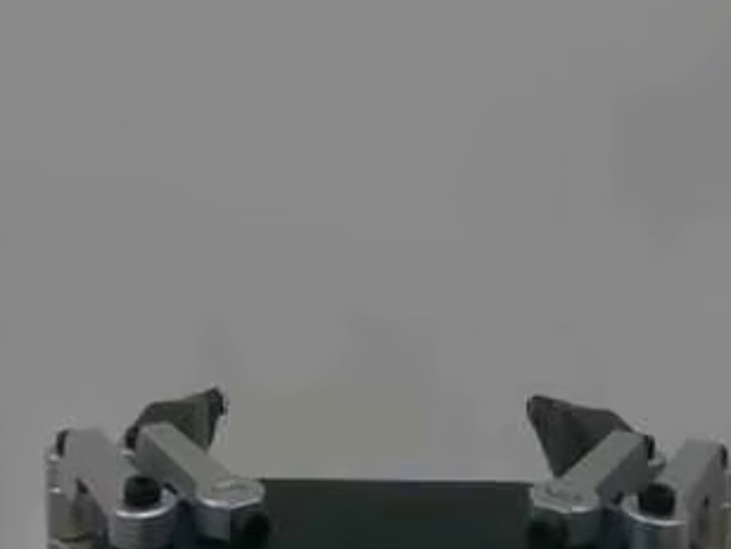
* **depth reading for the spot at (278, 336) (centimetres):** 69.5
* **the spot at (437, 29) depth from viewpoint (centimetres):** 64.1
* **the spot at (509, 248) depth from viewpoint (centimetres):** 66.3
